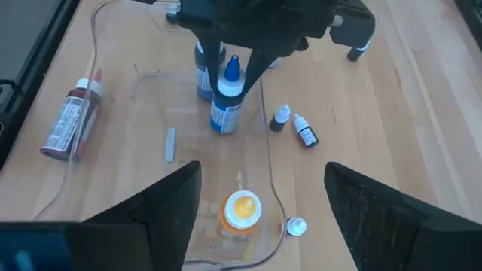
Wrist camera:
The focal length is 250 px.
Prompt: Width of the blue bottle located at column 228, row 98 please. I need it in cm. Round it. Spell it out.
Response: three centimetres

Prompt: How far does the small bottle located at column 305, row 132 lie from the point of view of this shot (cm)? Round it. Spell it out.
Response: thirty-one centimetres

